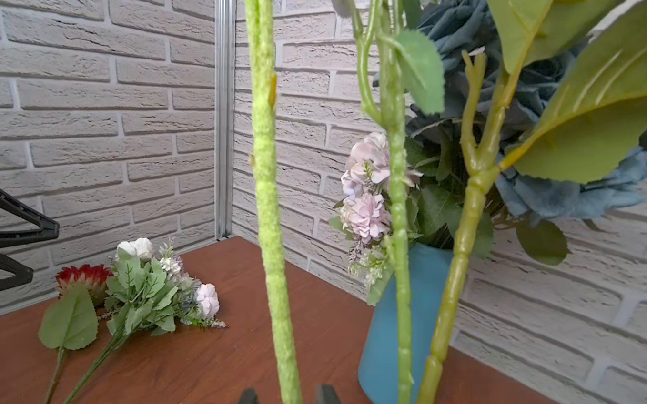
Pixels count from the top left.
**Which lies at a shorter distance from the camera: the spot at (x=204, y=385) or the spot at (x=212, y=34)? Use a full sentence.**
From the camera's viewpoint, the closer of the spot at (x=204, y=385) and the spot at (x=212, y=34) is the spot at (x=204, y=385).

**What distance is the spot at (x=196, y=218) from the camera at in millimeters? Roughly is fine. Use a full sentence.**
The distance from the camera to the spot at (x=196, y=218) is 820 mm.

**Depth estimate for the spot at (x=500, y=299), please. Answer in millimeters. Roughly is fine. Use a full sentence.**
The scene depth at the spot at (x=500, y=299) is 525 mm.

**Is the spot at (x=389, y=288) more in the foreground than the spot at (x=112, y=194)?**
Yes.

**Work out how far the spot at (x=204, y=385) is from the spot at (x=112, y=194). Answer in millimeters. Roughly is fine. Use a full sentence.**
As the crow flies, the spot at (x=204, y=385) to the spot at (x=112, y=194) is 439 mm.

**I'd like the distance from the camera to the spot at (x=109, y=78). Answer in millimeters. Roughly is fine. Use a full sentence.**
Along the camera's viewing axis, the spot at (x=109, y=78) is 577 mm out.

